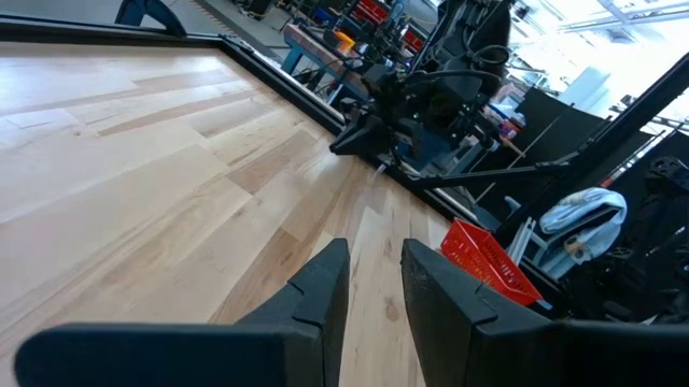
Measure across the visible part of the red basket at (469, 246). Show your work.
Actual span ≈ 17.0 cm
Edge pixels: (448, 232), (540, 293)
Span in the image = √((540 − 448)² + (293 − 232)²) = 110 px
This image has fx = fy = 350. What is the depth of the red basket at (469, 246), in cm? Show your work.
Depth = focal length × actual span ÷ span in the image = 350 × 17.0 ÷ 110 = 54.1 cm
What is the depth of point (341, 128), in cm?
73.9
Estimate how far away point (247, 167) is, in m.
0.43
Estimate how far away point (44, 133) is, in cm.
27.8
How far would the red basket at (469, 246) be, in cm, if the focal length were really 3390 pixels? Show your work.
Depth = focal length × actual span ÷ span in the image = 3390 × 17.0 ÷ 110 = 523.9 cm
